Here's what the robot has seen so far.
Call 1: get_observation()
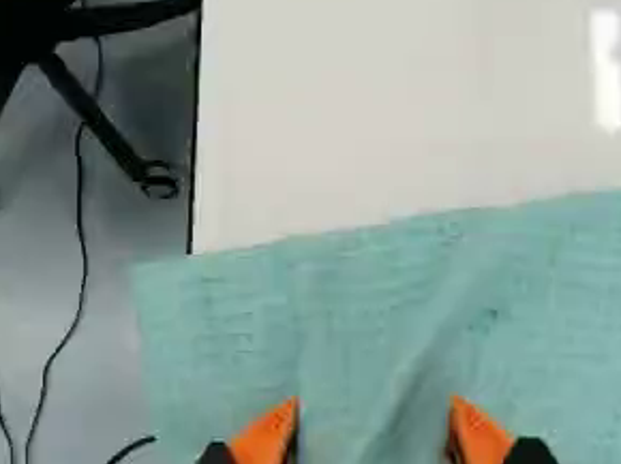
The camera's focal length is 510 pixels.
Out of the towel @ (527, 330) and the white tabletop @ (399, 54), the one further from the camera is the white tabletop.
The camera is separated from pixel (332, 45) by 26.0 centimeters.
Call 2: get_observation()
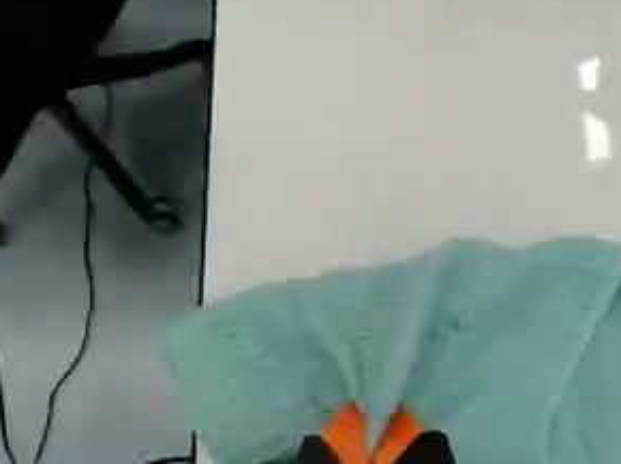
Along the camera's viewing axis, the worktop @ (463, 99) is 29.8 centimeters out.
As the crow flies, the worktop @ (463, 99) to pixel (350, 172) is 7.8 centimeters.
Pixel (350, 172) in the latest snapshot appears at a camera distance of 28.8 centimeters.
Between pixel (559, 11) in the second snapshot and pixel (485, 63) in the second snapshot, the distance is 5.8 centimeters.
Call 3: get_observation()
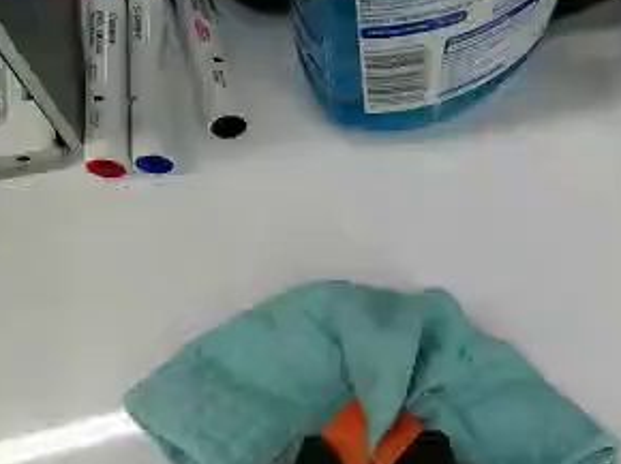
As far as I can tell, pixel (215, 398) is 18.6 centimeters from the camera.
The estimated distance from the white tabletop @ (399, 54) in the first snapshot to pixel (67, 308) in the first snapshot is 99.3 centimeters.
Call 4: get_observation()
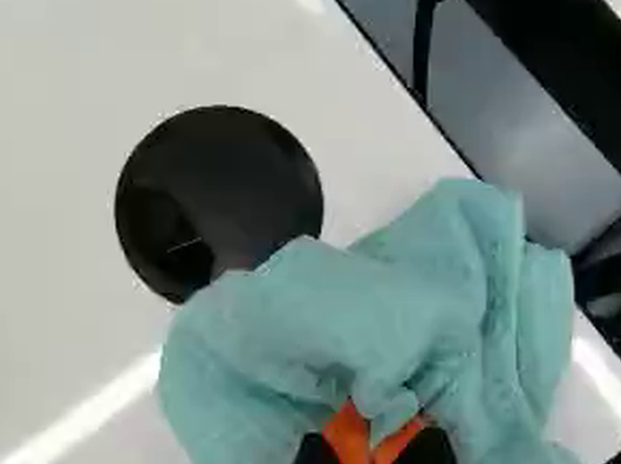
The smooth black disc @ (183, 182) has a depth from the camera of 23.6 centimeters.
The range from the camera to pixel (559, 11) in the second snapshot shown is 31.4 centimeters.
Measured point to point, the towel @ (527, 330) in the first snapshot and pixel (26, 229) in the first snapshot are 115.3 centimeters apart.
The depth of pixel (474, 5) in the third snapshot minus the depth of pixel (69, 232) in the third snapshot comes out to -6.4 centimeters.
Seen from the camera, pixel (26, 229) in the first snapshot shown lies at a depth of 113.7 centimeters.
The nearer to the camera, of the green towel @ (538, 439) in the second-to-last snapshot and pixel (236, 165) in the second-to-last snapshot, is the green towel @ (538, 439) in the second-to-last snapshot.
